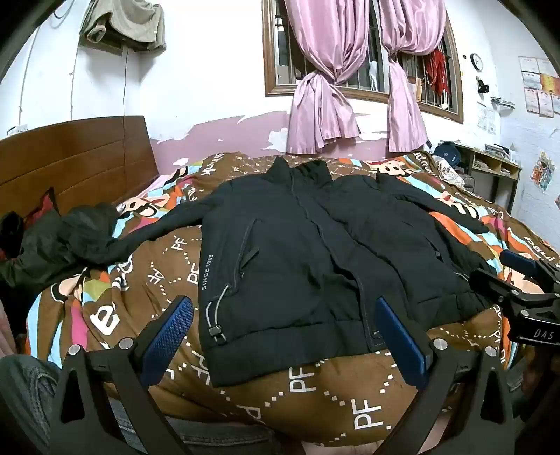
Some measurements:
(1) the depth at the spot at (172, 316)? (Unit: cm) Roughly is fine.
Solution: 8 centimetres
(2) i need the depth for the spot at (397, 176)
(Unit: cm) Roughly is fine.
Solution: 105 centimetres
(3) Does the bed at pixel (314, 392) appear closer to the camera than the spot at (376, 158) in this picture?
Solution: Yes
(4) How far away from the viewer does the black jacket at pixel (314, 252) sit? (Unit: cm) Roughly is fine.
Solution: 27 centimetres
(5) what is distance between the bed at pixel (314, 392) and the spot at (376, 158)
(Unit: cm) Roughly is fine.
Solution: 158 centimetres
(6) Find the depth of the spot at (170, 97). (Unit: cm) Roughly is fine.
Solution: 110 centimetres
